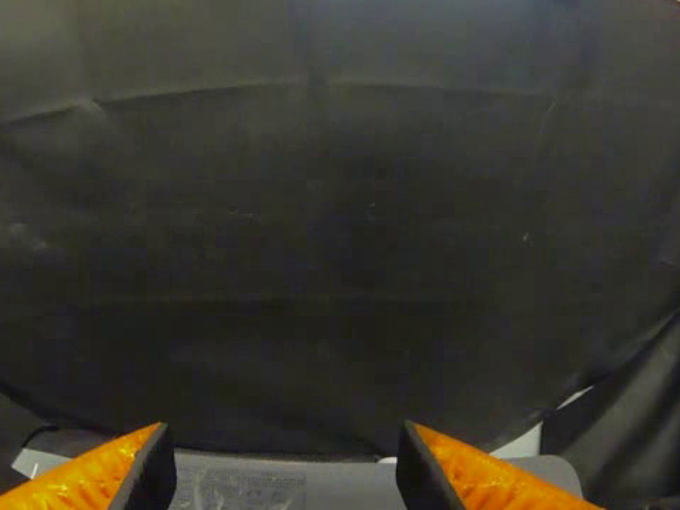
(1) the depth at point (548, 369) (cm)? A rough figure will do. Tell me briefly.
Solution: About 88 cm.
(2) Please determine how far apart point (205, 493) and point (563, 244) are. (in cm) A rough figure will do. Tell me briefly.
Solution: 62 cm or so.
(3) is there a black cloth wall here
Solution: Yes.
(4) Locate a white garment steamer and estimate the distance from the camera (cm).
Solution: I can't see the white garment steamer here.
